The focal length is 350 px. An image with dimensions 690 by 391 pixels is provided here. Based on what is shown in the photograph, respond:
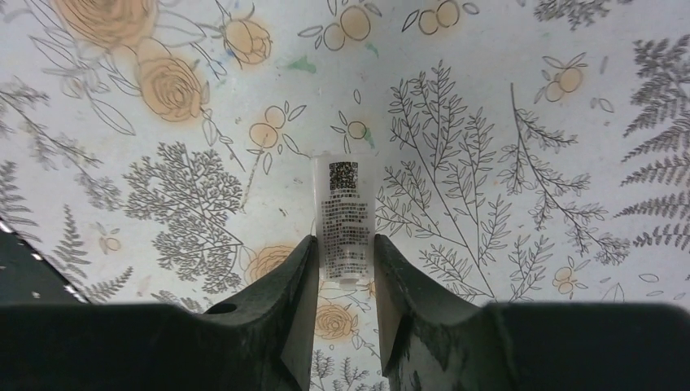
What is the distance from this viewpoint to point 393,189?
6.69 inches

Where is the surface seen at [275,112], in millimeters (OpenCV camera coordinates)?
(-32, -38, 154)

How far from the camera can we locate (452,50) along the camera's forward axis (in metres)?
0.144

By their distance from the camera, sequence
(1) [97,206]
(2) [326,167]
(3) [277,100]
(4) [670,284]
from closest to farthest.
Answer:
(2) [326,167] < (3) [277,100] < (1) [97,206] < (4) [670,284]

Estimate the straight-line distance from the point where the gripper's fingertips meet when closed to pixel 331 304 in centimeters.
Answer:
6.6

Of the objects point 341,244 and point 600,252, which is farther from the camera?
point 600,252

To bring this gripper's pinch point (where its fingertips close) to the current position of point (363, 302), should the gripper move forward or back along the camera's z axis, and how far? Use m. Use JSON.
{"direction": "forward", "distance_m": 0.051}

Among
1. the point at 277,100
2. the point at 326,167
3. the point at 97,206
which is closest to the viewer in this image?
the point at 326,167

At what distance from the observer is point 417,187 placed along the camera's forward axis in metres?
0.170

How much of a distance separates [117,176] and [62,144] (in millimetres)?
26

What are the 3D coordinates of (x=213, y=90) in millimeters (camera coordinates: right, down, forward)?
(-58, -46, 150)

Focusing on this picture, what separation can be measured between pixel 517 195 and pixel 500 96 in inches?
1.99

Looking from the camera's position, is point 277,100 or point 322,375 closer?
point 277,100

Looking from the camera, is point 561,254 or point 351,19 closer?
point 351,19

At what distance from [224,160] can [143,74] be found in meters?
0.048

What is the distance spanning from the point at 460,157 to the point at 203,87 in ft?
0.387

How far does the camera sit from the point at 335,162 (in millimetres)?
130

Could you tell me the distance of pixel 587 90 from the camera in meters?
0.151

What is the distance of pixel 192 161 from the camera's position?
0.163 metres

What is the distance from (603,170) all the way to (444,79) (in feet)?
0.300

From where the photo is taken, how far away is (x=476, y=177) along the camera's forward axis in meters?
0.168

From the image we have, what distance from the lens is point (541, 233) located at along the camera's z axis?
7.16 inches

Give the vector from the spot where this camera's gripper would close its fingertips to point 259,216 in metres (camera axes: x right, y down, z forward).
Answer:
(-0.044, -0.010, 0.026)

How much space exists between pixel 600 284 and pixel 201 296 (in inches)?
8.87

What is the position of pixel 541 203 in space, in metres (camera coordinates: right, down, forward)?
(0.096, 0.002, 0.174)

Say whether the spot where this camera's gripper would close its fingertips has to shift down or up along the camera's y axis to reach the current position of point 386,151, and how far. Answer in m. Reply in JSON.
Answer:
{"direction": "up", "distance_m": 0.040}

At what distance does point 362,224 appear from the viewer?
0.144 m
